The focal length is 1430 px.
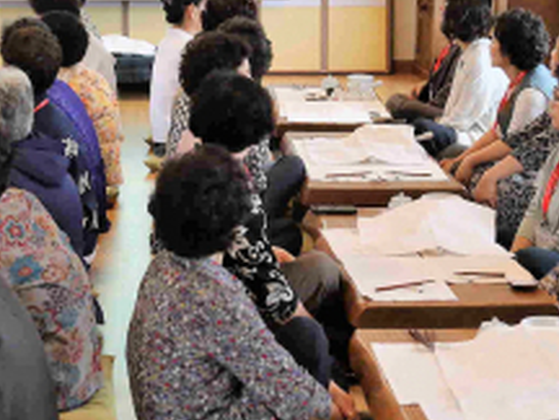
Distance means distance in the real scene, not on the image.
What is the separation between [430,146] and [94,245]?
141cm

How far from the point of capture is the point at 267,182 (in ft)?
15.1

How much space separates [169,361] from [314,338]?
1.54ft

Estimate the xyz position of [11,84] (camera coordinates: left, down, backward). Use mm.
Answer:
(703, -329, -3703)

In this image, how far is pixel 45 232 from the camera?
133 inches

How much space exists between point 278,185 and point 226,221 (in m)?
1.77

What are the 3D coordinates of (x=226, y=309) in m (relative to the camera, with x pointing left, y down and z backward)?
(0.11, 0.20, -2.86)

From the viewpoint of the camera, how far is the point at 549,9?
320 inches

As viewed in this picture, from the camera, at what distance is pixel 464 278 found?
327 cm

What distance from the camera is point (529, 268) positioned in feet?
12.3

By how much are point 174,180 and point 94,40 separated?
12.6 ft

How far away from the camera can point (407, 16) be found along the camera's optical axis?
10.0m

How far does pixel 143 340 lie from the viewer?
2.93 metres

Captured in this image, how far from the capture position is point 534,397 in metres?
2.55

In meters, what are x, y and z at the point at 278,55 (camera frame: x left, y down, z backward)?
(0.01, -1.08, -10.02)

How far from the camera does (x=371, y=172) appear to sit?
13.9ft

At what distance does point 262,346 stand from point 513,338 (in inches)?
19.5
